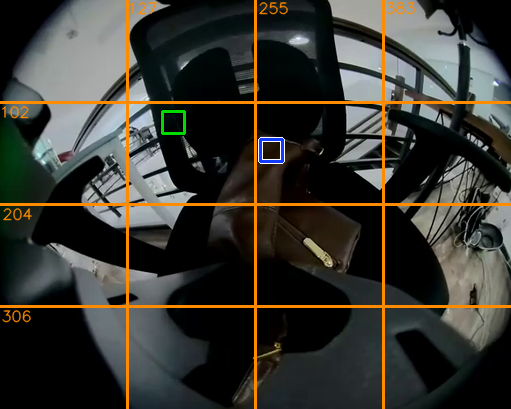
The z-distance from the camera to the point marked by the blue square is 17.3 centimeters.
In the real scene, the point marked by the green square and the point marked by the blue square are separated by 21.2 centimeters, point to point.
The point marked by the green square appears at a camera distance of 19.5 centimeters.
